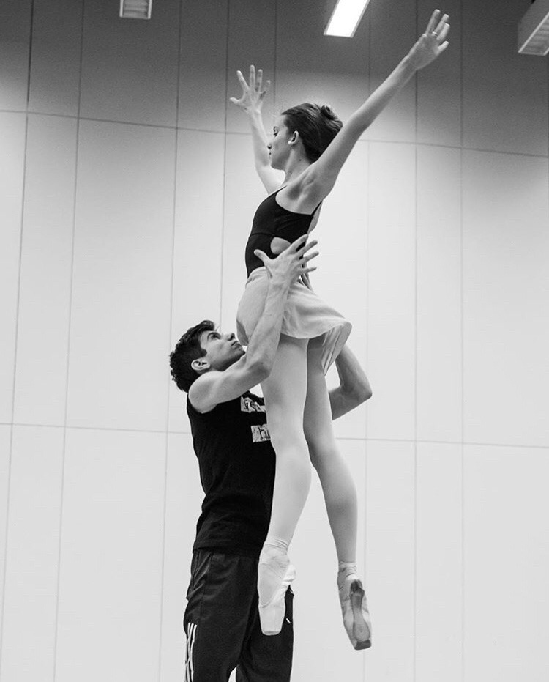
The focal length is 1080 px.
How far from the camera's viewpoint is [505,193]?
23.6 ft

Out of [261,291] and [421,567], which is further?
[421,567]

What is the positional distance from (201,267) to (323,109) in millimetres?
2744

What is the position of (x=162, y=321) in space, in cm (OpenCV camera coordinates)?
(-69, -12, 662)

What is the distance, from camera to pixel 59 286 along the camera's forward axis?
656cm

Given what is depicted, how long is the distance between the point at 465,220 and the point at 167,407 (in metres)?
2.32

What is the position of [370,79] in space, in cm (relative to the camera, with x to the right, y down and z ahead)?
(63, -172, 713)

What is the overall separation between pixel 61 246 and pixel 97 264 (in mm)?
242

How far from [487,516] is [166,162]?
9.79 ft

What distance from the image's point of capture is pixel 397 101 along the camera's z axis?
7.14 metres

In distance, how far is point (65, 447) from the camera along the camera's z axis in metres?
6.39

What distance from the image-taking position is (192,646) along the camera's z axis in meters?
4.16

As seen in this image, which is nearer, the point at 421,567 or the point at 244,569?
the point at 244,569

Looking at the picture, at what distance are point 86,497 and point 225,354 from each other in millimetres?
2270

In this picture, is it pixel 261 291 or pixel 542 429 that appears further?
pixel 542 429

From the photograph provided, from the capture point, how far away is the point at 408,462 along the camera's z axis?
6.70 metres

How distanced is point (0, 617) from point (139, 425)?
1.34 metres

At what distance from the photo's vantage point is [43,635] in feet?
20.3

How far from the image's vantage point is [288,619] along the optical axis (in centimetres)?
424

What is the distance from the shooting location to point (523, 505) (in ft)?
22.4

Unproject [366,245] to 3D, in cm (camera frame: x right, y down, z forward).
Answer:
(59, -61, 693)
